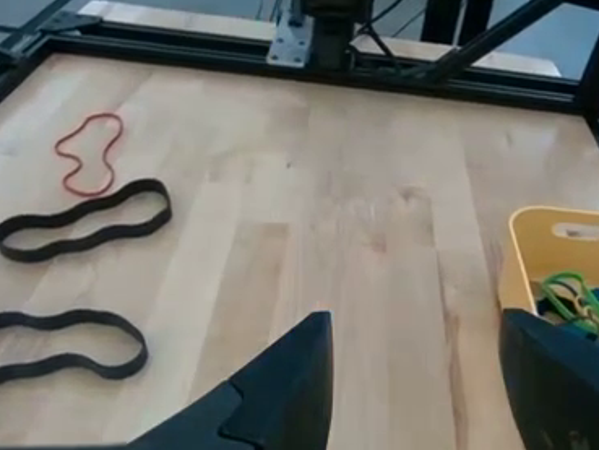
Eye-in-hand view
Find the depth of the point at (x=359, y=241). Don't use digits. Forty-nine centimetres
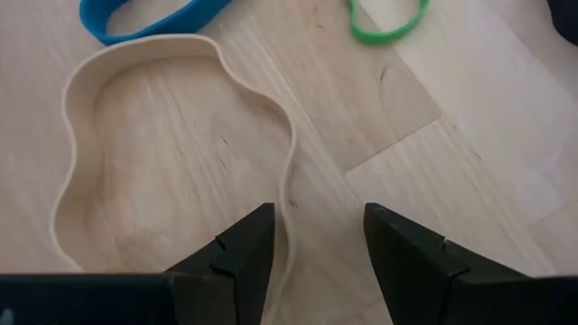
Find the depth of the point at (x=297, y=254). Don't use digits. Eleven centimetres
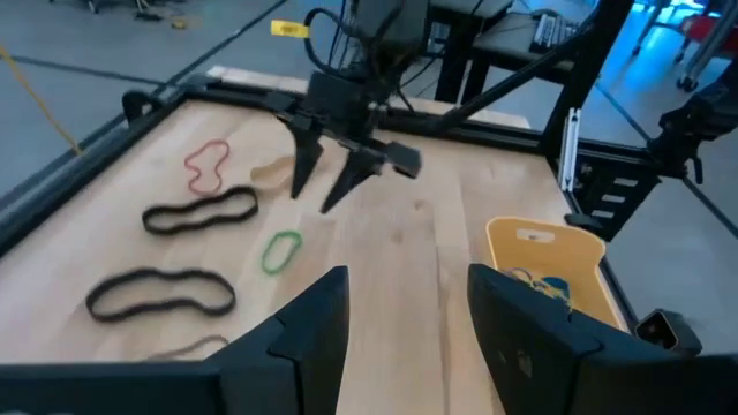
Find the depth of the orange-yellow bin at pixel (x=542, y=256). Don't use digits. Forty-seven centimetres
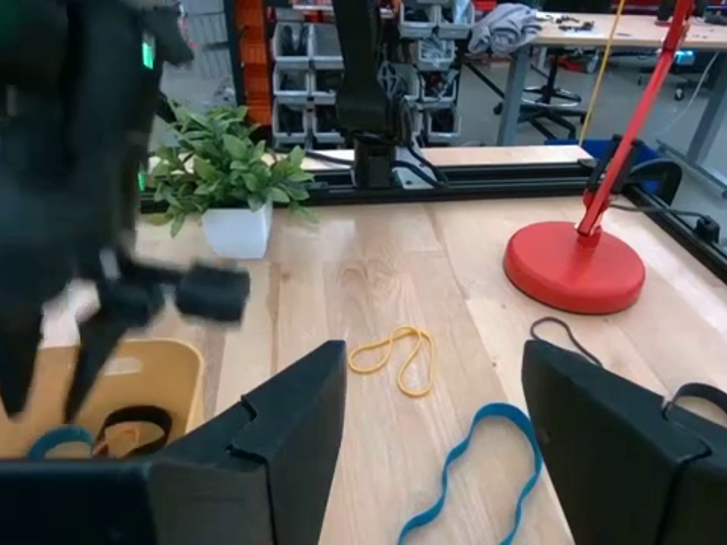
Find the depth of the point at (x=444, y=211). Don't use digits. Sixty-four centimetres
